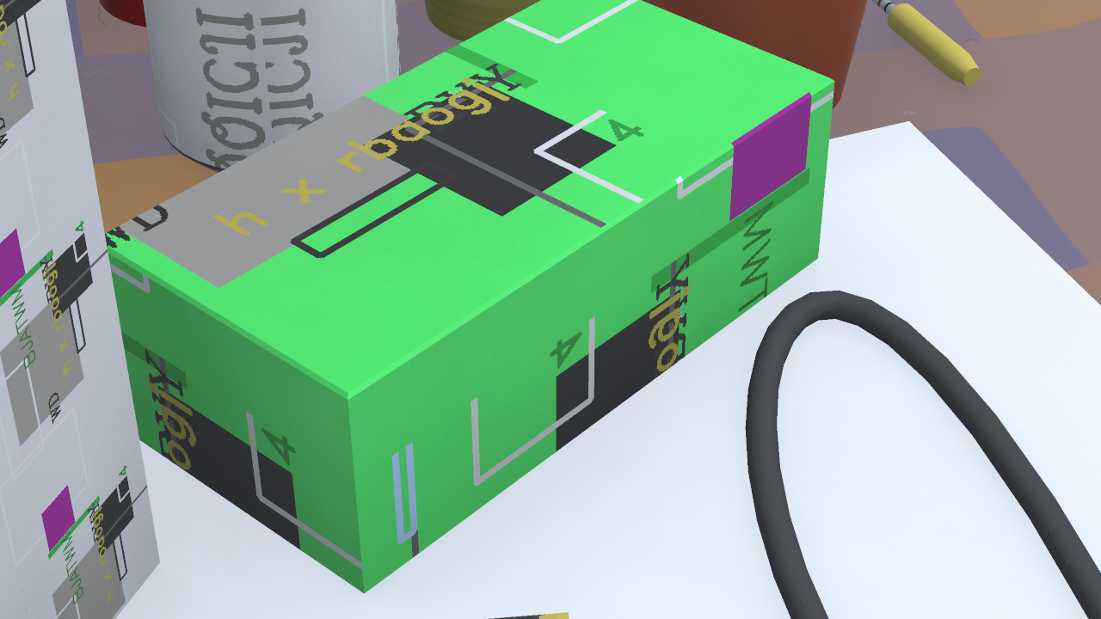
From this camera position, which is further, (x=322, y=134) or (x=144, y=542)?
(x=322, y=134)

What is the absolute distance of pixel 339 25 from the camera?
50.5cm

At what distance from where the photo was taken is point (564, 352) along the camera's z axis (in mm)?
422

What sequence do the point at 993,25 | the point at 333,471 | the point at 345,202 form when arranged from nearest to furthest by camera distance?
the point at 333,471, the point at 345,202, the point at 993,25

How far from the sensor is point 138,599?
0.40 m

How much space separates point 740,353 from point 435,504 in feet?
0.30

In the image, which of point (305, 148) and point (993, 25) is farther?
point (993, 25)

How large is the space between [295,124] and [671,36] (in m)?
0.10

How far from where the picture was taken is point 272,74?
506mm

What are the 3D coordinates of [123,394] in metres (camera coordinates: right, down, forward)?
(-0.081, 0.016, 0.380)

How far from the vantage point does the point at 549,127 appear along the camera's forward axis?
1.464ft

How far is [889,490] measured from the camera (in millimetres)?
427

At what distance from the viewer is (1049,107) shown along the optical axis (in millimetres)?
558

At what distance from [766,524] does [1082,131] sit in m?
0.19

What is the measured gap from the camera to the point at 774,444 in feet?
1.41

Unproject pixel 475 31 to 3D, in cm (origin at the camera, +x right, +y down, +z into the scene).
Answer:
(-2.2, -8.1, 58.4)
